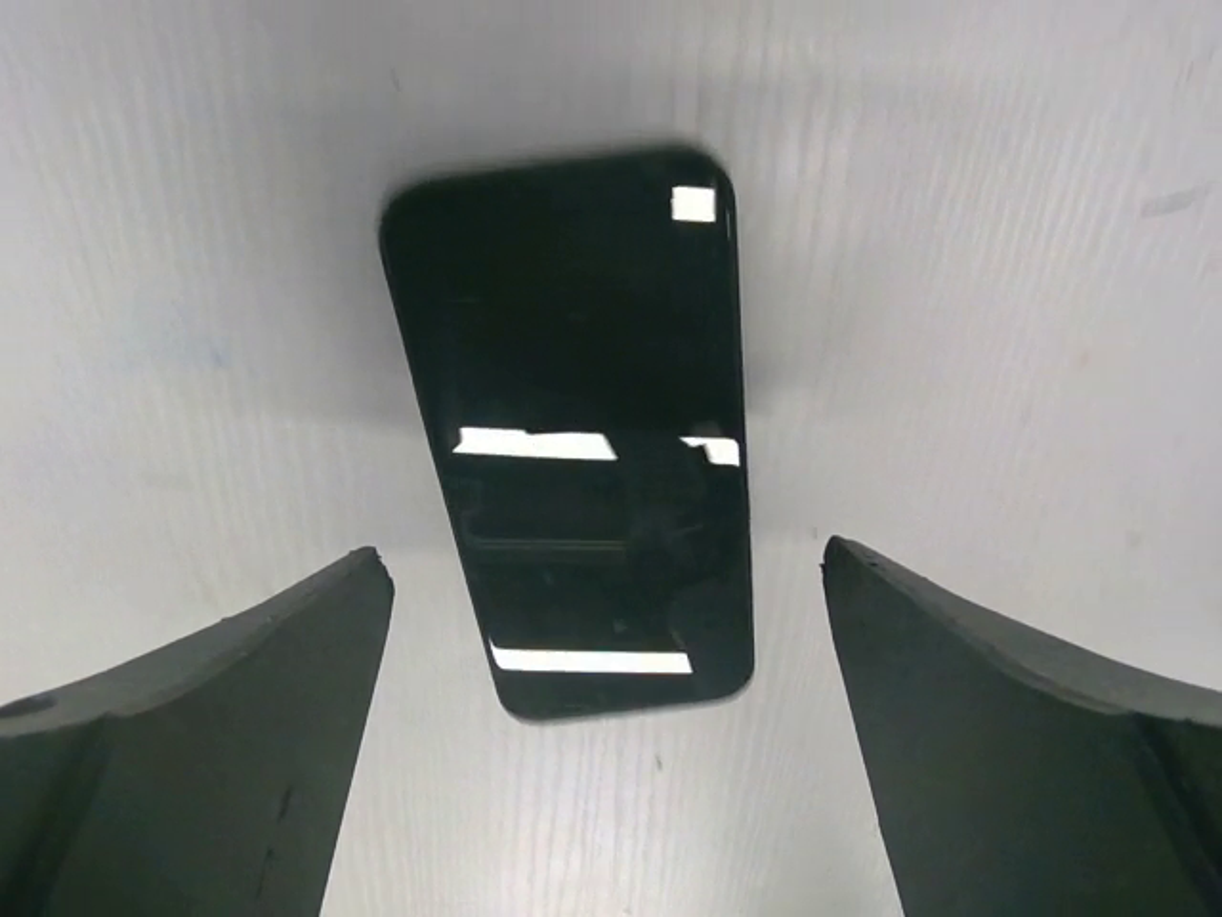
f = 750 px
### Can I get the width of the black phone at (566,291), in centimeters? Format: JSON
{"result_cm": 7.2}

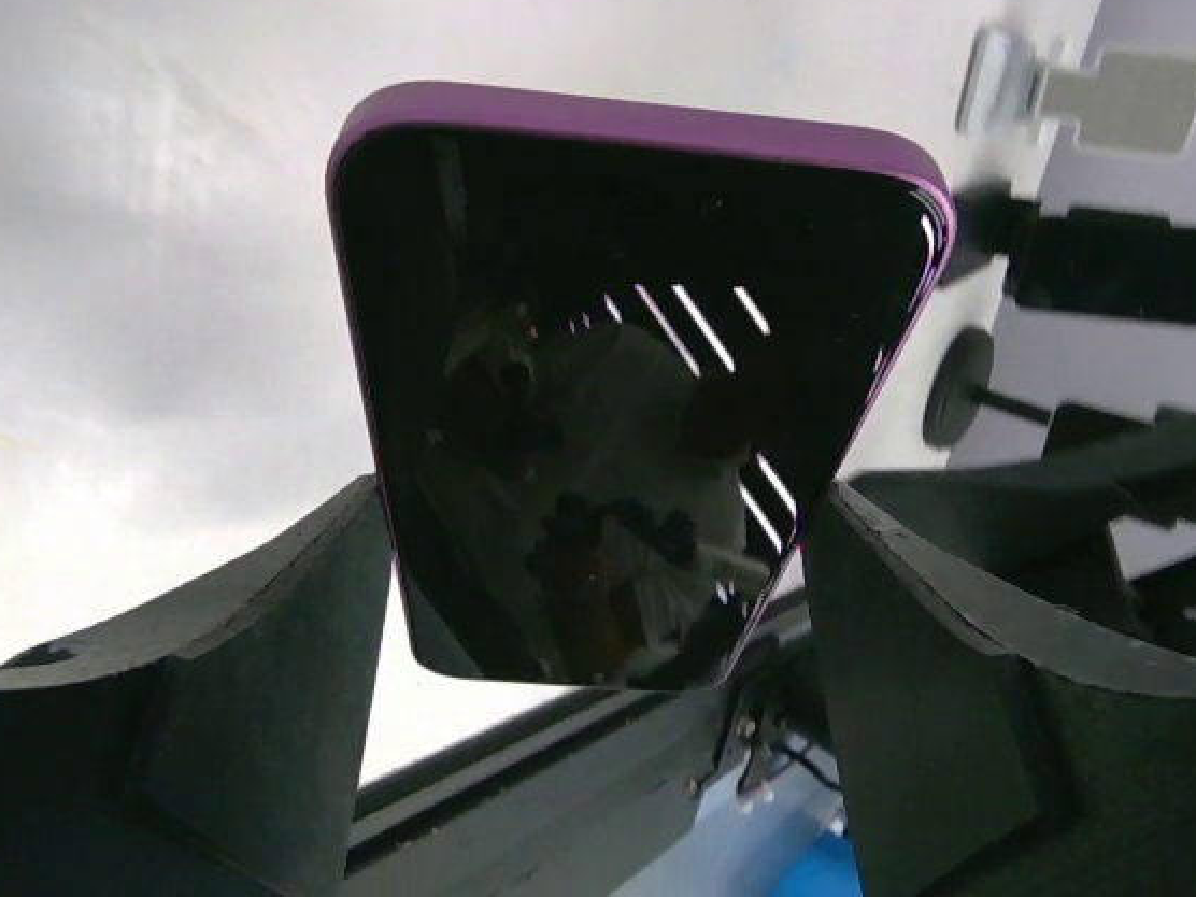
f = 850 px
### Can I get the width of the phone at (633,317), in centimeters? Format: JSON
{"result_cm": 6.6}

